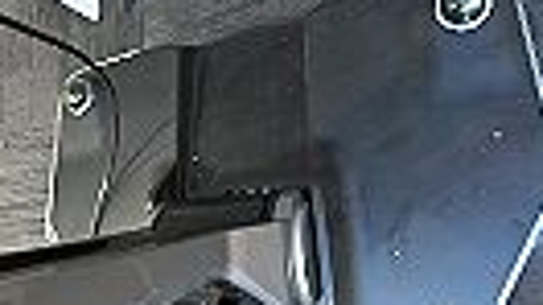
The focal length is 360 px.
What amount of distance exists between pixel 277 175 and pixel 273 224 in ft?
0.53

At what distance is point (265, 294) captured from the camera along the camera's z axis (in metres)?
0.28

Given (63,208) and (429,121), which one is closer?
(429,121)

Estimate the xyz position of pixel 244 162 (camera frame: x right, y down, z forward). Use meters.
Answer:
(-0.036, 0.014, 0.478)

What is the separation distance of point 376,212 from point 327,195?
56 millimetres

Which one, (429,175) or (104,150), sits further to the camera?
(104,150)

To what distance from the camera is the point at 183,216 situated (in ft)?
1.22

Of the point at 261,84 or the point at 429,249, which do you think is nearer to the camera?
the point at 429,249

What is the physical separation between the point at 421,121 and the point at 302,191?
15.1 cm

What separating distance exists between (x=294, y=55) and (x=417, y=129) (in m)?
0.20

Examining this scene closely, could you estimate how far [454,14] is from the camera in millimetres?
395

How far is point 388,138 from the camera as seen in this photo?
400 millimetres

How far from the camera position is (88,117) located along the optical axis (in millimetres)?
552

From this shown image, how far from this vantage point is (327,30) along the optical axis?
17.82 inches

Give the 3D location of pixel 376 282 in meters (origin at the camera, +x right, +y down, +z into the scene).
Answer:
(0.108, 0.134, 0.374)

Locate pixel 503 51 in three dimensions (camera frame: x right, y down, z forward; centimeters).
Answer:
(24.2, -10.5, 37.9)

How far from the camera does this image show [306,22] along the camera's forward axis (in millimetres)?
466

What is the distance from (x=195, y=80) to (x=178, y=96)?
0.05 meters

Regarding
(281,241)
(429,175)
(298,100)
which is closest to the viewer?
(281,241)

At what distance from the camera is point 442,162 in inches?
14.85

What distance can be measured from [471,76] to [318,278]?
10.41 inches

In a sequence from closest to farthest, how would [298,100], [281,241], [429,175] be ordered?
[281,241] < [429,175] < [298,100]

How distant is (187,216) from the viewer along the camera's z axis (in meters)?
0.37
